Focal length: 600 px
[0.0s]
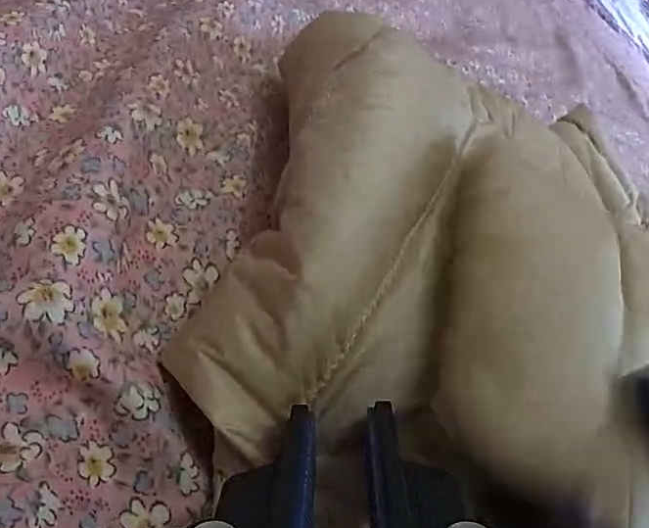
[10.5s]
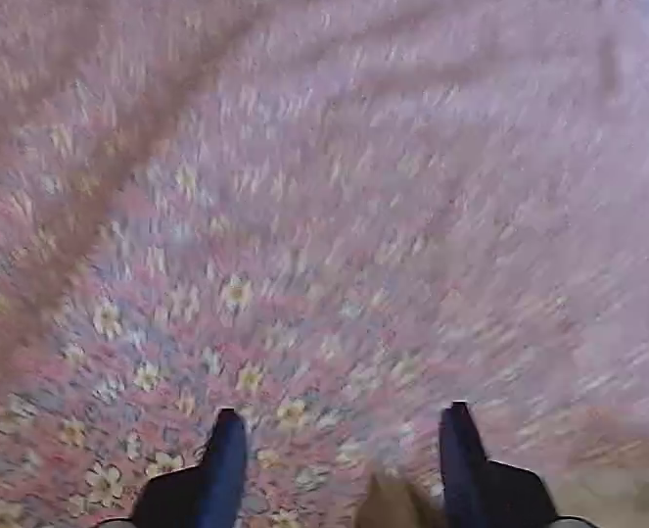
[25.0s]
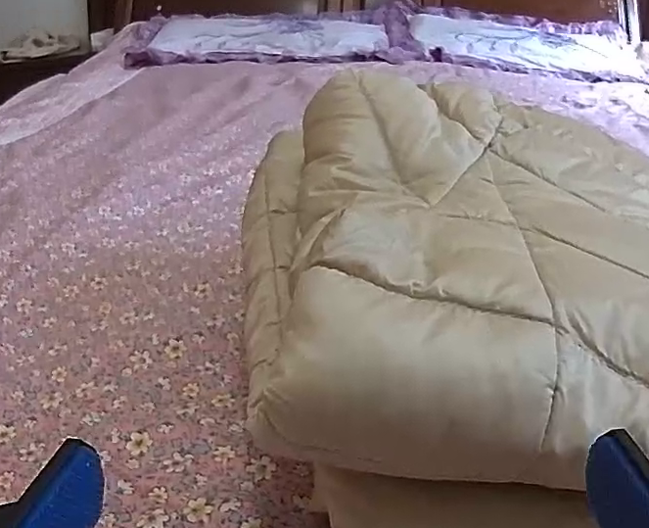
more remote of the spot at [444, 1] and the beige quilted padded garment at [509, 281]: the spot at [444, 1]
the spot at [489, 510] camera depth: 0.152 m
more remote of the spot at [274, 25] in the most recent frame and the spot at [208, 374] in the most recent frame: the spot at [274, 25] in the most recent frame
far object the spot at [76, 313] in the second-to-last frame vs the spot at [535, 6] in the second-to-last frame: the spot at [535, 6] in the second-to-last frame
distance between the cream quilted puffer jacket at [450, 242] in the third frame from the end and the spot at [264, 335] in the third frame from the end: 0.047 m
